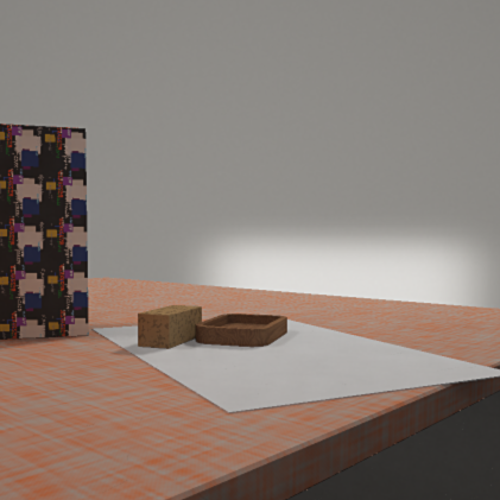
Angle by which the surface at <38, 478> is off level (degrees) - 0 deg
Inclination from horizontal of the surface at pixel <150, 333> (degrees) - 90 deg
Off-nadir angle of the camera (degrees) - 89 deg
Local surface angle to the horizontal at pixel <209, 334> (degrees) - 89 deg
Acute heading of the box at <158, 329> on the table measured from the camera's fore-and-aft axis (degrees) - 18 deg
